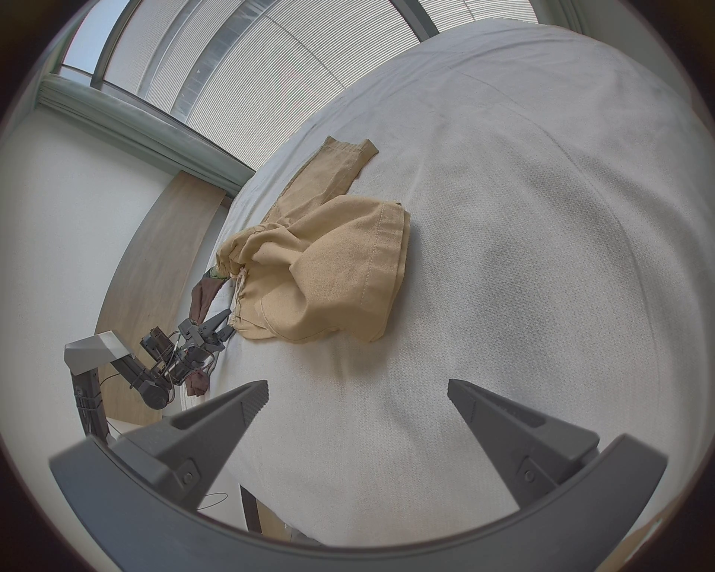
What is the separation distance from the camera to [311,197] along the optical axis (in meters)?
0.326

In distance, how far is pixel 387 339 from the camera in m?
0.160

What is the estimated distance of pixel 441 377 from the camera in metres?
0.123

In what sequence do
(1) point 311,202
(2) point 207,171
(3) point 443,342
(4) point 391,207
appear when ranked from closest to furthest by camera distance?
(3) point 443,342 → (4) point 391,207 → (1) point 311,202 → (2) point 207,171

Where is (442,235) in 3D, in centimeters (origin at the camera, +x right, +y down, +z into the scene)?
(7.5, -4.4, 15.7)

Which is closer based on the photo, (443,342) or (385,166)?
(443,342)

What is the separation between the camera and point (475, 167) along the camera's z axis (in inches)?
6.00

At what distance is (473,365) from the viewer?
0.112m

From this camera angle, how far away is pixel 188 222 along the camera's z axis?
93.2cm

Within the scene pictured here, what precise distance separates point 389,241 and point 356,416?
0.154 meters

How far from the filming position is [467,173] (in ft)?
0.513

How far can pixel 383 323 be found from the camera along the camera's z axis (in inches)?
5.92

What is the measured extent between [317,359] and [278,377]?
0.080m

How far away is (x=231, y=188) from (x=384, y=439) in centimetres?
163.3

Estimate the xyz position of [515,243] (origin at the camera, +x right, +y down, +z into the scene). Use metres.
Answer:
(0.117, -0.032, 0.115)

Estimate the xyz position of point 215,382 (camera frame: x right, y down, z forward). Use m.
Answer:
(-0.356, 0.242, 0.387)

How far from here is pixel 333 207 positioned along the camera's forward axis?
20.1 cm

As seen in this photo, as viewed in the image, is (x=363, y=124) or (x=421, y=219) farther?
(x=363, y=124)

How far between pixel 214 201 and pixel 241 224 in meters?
0.824

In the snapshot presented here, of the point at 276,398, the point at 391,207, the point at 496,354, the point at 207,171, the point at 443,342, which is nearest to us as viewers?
the point at 496,354

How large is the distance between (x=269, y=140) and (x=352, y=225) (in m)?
1.375

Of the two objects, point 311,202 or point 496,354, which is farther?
point 311,202

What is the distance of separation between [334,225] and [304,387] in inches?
7.32
